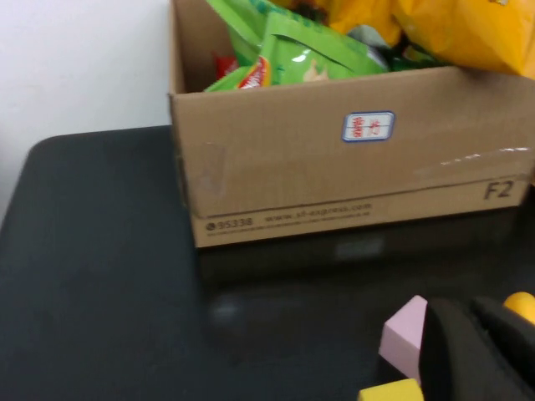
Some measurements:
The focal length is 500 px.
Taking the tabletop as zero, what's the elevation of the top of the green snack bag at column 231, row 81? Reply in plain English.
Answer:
Its top is 0.164 meters up.
